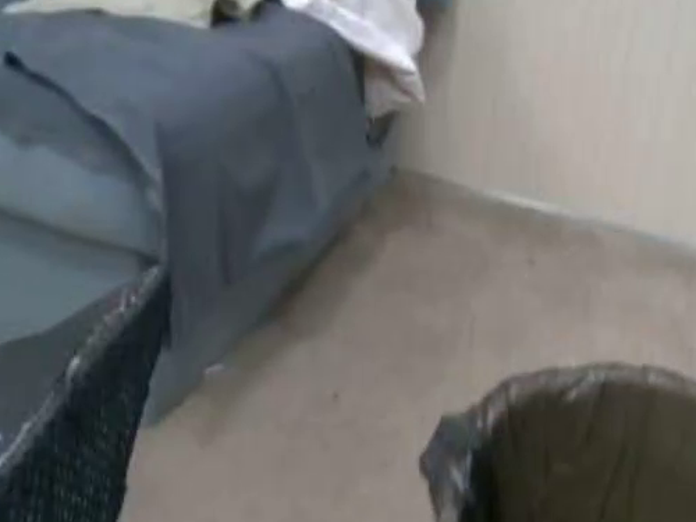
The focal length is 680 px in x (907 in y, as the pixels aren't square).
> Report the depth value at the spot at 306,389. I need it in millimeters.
806 mm
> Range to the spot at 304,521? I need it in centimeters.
65.3 cm
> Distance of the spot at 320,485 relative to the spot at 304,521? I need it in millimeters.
45 mm
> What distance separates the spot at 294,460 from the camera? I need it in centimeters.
71.7 cm
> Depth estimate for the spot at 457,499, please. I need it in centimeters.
31.7 cm
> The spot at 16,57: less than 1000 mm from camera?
yes
